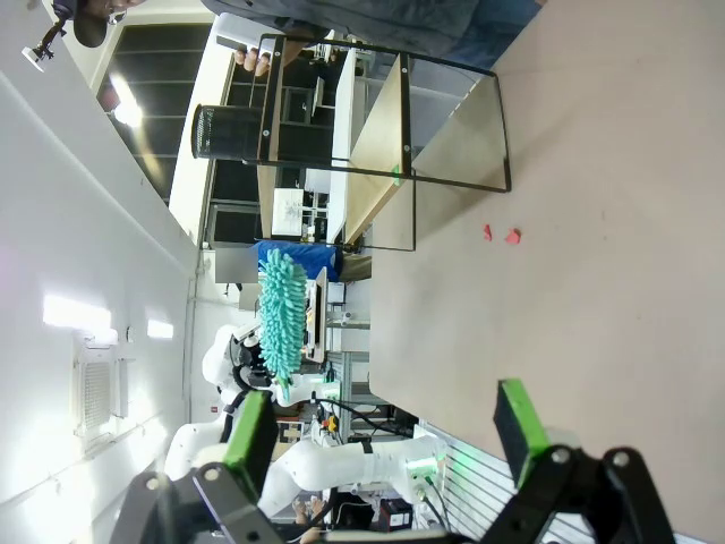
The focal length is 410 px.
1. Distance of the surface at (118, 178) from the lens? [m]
2.76 m
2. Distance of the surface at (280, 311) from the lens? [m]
0.77 m
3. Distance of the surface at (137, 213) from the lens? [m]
3.24 m
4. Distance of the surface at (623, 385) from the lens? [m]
0.31 m
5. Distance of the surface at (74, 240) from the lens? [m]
2.23 m
